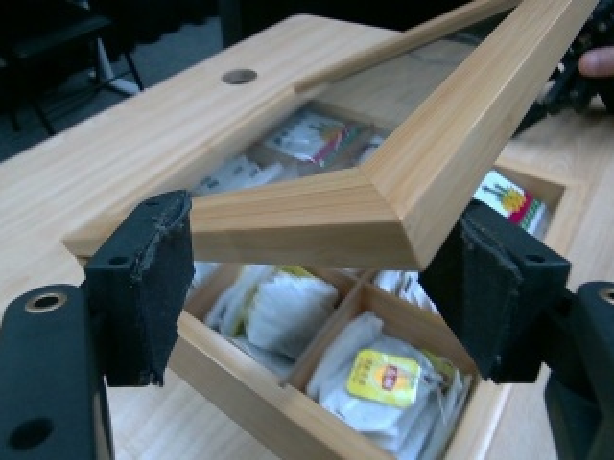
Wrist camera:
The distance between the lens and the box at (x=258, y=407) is 193 mm.
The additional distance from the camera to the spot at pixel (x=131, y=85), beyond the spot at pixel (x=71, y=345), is 1905 mm.
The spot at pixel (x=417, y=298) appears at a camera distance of 217 mm.
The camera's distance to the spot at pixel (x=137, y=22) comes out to 2330 mm.
